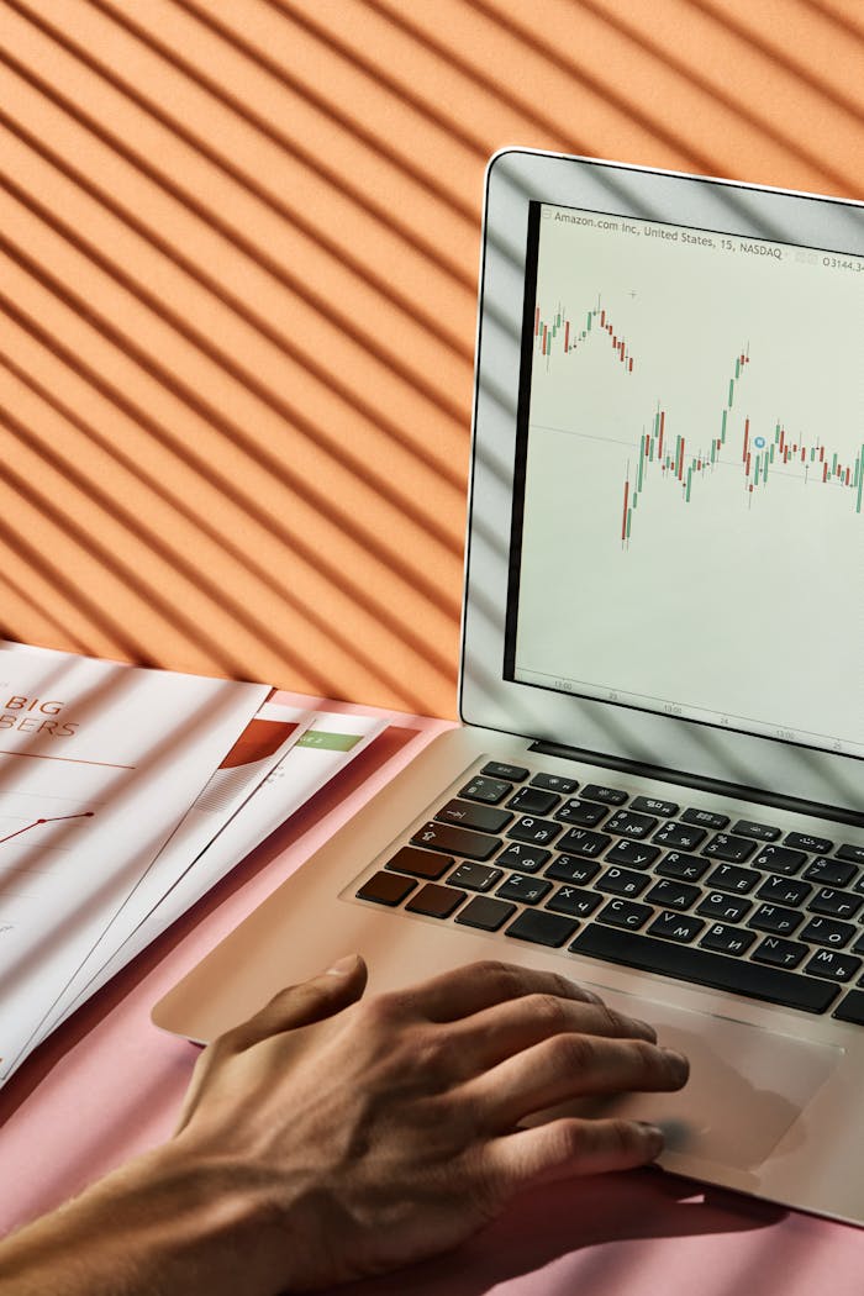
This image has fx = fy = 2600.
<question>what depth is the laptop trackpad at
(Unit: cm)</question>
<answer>82.9</answer>
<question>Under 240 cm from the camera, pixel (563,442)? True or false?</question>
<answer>true</answer>
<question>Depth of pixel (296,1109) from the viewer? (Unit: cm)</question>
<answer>80.7</answer>
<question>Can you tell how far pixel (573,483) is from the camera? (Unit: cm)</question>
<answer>96.4</answer>
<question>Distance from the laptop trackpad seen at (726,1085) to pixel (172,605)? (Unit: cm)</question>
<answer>39.3</answer>
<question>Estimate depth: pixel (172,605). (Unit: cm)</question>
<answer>112.4</answer>
